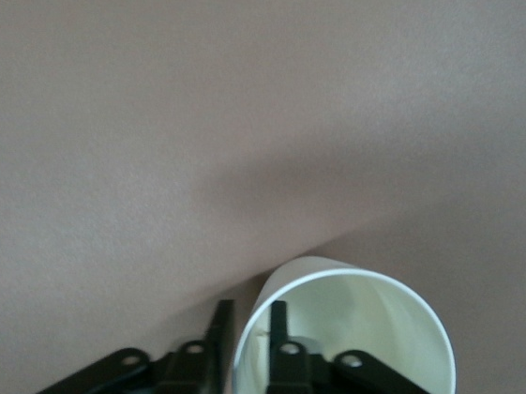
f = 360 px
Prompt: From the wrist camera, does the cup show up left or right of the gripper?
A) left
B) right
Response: B) right

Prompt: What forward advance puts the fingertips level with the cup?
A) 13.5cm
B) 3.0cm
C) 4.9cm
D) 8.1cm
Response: B) 3.0cm

